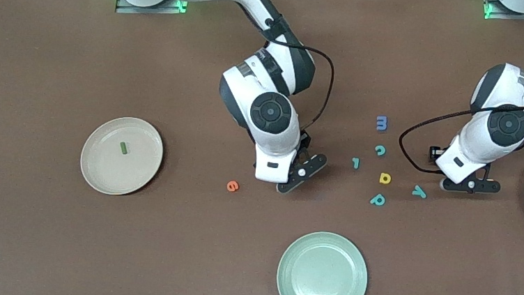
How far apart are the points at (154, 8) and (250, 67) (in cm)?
64.7
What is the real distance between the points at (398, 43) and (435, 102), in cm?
19.6
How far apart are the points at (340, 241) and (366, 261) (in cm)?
7.5
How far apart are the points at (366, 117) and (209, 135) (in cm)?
40.0
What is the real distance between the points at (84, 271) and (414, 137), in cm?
83.8
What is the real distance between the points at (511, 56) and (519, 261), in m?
0.543
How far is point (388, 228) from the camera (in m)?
1.067
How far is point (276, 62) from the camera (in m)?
0.809
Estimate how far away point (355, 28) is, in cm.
123.2
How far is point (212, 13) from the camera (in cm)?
126.5
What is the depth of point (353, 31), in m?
1.231
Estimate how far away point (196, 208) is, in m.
1.086
